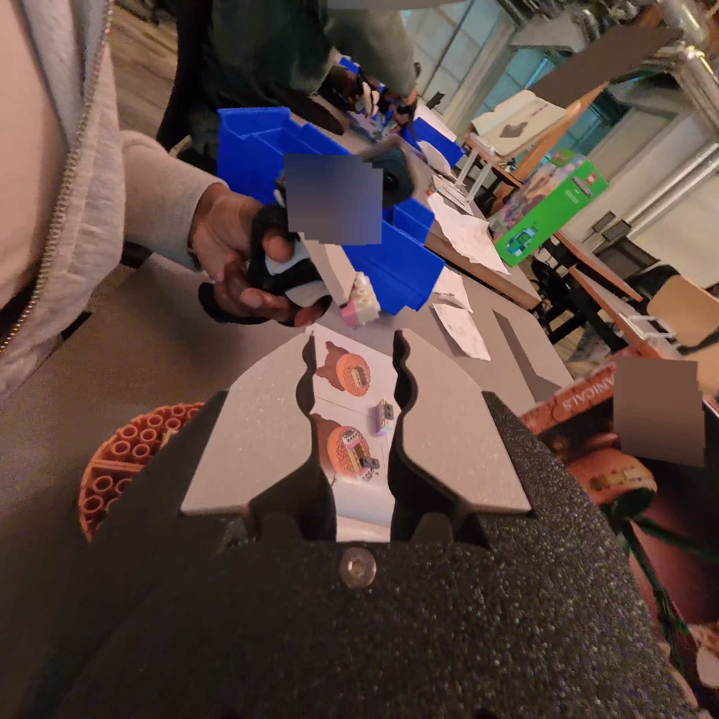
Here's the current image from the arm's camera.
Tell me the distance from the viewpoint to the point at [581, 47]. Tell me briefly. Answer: Its depth is about 434.4 centimetres.
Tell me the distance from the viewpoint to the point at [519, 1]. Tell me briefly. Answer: Roughly 492.3 centimetres from the viewpoint.
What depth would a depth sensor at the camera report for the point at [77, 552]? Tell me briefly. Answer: Estimated at 14.9 centimetres.
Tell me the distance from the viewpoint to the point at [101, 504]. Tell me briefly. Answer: Its depth is about 12.3 centimetres.
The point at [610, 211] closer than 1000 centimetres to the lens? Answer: yes
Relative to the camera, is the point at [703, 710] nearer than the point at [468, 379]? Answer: no
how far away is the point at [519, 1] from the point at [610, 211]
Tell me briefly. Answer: Roughly 375.5 centimetres in a straight line.
